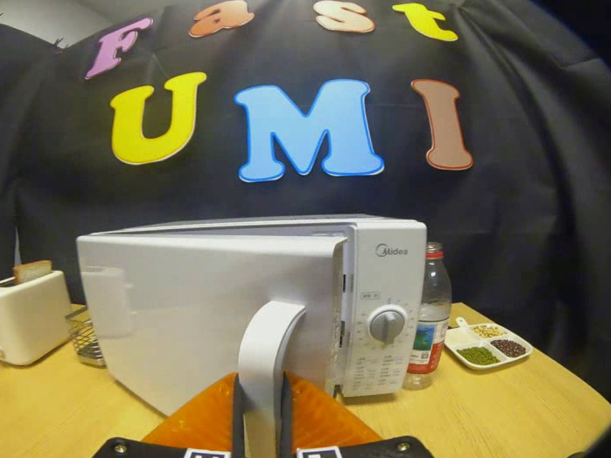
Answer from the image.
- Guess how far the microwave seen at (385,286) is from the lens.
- around 10.2 in
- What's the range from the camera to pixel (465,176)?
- around 24.5 in
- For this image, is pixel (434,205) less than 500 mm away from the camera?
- no
